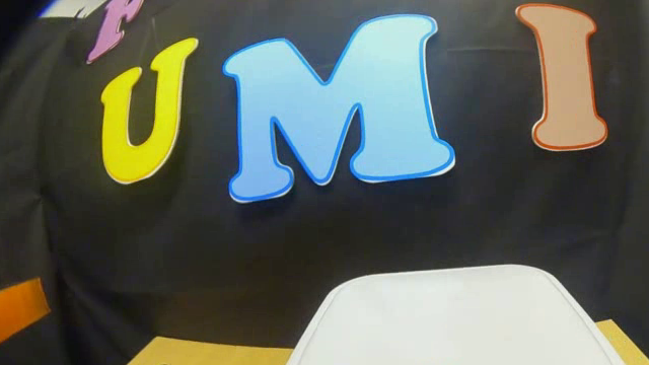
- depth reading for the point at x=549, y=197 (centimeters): 40.2
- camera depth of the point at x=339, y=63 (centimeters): 45.2
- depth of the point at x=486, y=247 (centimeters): 43.3
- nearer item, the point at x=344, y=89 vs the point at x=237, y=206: point at x=344, y=89
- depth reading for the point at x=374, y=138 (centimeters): 44.2
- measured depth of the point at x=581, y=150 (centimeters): 37.9
